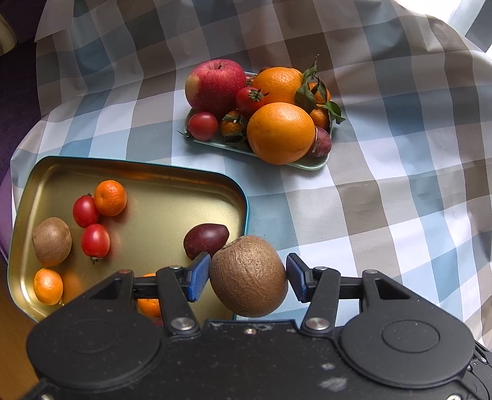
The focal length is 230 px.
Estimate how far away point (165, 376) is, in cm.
4.0
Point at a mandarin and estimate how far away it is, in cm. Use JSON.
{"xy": [280, 131], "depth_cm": 21.2}
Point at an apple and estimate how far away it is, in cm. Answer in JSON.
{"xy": [212, 86], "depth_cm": 23.1}
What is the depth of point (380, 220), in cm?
25.7
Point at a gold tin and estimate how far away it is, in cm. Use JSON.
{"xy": [169, 199], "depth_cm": 24.6}
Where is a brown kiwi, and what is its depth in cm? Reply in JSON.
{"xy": [248, 277], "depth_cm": 12.1}
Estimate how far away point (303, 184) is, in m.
0.268
